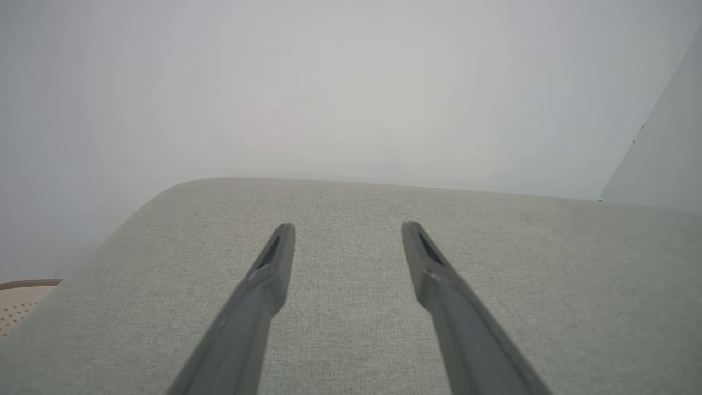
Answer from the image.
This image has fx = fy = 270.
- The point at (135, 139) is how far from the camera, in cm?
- ~50.1 centimetres
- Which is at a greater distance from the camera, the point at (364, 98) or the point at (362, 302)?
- the point at (364, 98)
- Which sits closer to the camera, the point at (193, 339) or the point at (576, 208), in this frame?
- the point at (193, 339)
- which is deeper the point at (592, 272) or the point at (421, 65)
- the point at (421, 65)
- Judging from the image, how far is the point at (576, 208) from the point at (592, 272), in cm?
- ~16.0 centimetres
